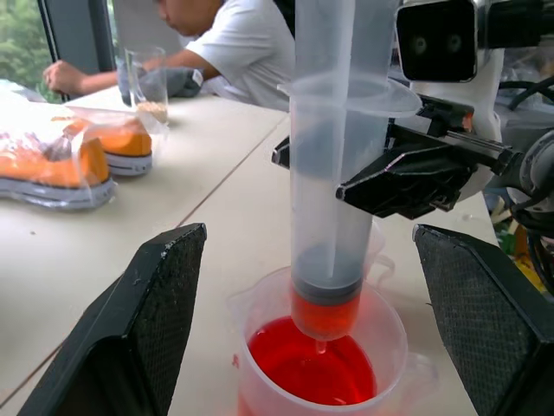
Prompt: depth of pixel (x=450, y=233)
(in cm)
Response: 8.8 centimeters

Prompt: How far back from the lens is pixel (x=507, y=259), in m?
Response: 0.071 meters

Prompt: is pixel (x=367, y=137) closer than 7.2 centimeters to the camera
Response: No

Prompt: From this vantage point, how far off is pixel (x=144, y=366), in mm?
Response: 61 millimeters

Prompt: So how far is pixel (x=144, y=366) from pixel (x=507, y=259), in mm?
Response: 75 millimeters

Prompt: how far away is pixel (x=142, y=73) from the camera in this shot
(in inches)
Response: 22.6 inches

